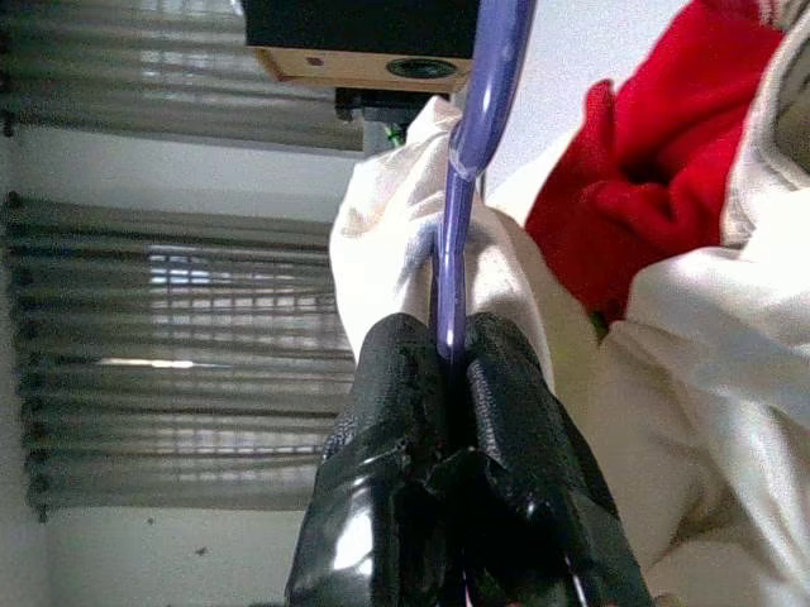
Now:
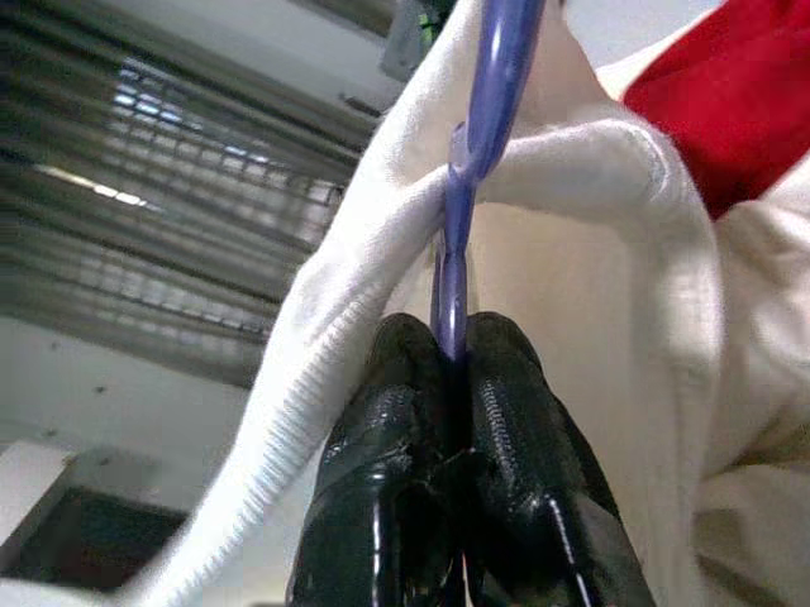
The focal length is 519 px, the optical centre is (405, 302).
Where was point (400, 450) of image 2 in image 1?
on the gripper
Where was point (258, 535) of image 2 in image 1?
out of view
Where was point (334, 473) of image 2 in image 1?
on the gripper
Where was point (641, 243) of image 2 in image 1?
hidden
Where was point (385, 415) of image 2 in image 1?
on the gripper
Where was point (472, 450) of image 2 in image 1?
on the gripper
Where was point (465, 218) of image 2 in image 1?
on the gripper
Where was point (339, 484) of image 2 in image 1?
on the gripper
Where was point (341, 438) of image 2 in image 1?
on the gripper
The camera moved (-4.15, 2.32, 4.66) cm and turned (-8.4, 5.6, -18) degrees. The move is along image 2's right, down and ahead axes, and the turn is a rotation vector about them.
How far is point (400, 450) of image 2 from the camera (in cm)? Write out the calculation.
Match in image 1: it moves with the camera, so can't triangulate
Estimated depth ≈ 6.0 cm
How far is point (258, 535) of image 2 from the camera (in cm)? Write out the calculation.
Match in image 1: out of view, so can't triangulate
Estimated depth ≈ 7.8 cm
